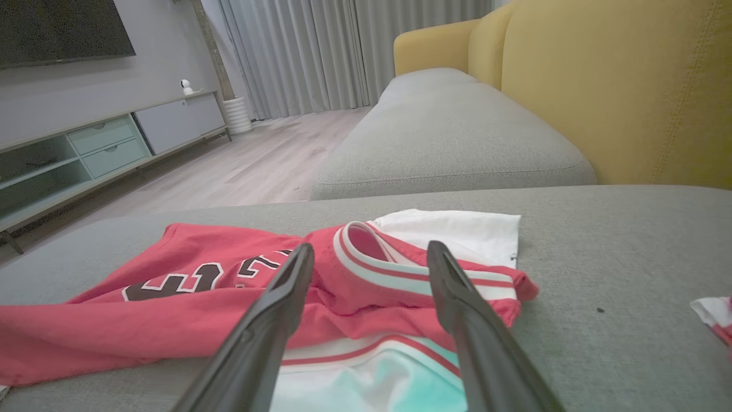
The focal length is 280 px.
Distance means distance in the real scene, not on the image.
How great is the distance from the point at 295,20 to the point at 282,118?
42.15 inches

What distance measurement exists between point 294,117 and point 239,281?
371.4 cm

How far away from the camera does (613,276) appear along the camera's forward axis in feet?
0.658

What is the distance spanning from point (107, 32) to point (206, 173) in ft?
4.068

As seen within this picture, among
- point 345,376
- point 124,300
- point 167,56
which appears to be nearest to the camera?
point 345,376

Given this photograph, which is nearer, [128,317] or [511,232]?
[128,317]

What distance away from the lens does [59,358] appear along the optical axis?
19.3cm

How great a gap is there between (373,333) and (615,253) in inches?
8.26

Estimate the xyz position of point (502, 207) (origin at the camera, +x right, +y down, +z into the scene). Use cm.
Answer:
(15.2, -2.4, 31.5)

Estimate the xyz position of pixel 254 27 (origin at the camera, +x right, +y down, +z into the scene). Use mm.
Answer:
(-1286, -2320, 3175)

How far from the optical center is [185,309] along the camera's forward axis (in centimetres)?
18.5

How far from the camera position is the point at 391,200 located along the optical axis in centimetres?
37.6

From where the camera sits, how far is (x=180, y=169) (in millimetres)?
2203

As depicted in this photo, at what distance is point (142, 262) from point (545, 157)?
1.983 ft

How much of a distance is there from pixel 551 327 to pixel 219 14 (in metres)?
4.276

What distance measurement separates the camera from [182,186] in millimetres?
1809

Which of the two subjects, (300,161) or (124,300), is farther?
(300,161)

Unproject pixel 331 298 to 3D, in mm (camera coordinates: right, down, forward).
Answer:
(-23, 45, 184)

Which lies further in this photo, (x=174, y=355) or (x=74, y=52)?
(x=74, y=52)

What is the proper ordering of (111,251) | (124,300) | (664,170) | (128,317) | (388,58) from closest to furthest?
(128,317)
(124,300)
(111,251)
(664,170)
(388,58)

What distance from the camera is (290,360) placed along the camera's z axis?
17.0 centimetres

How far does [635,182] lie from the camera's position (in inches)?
17.87

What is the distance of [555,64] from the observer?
70.6 cm
